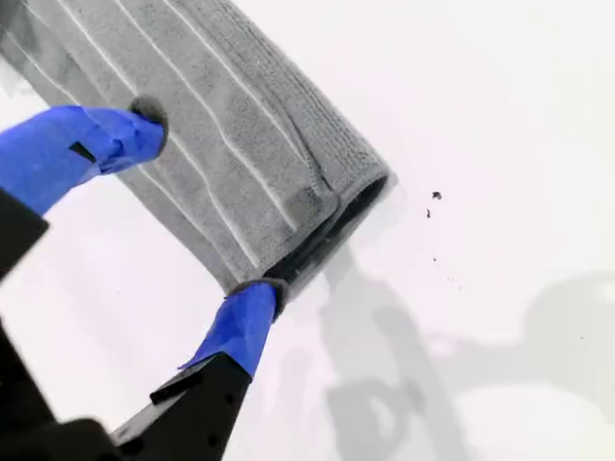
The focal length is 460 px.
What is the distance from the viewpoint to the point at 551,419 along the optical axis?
187 millimetres

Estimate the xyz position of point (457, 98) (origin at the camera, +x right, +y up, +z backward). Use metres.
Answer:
(0.061, 0.054, -0.190)

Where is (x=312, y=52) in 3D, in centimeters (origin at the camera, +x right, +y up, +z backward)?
(0.2, 8.2, -21.7)

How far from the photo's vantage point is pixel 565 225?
0.177 meters

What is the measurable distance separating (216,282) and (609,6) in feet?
0.704

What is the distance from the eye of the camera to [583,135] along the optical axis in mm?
171

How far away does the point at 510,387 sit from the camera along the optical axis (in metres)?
0.193

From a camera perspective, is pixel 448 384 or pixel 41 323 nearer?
pixel 448 384

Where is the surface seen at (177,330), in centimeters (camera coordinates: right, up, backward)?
(-7.9, -6.1, -28.2)

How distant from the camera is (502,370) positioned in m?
0.194

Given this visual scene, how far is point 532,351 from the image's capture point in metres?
0.188

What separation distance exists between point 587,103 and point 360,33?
0.095 m

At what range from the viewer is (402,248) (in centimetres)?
20.8

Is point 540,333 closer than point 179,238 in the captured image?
Yes

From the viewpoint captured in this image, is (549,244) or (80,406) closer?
(549,244)

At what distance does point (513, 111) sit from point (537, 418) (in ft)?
0.405

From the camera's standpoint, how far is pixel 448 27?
0.188 m

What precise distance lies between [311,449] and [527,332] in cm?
12.4

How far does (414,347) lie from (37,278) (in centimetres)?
28.9

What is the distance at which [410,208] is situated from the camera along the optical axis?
204mm

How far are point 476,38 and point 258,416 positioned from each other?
21.2 centimetres
